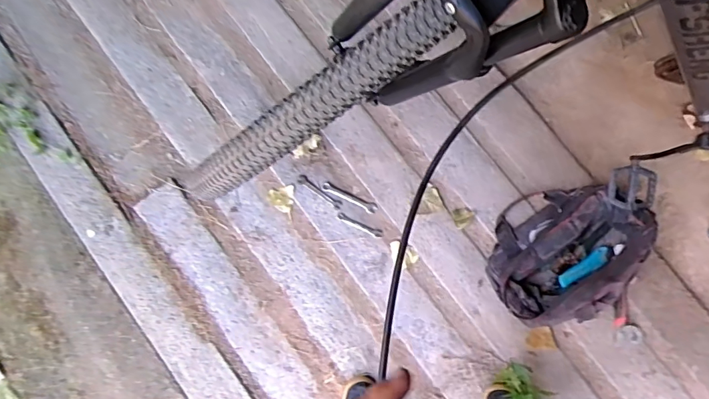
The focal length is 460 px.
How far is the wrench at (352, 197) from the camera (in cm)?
108.3
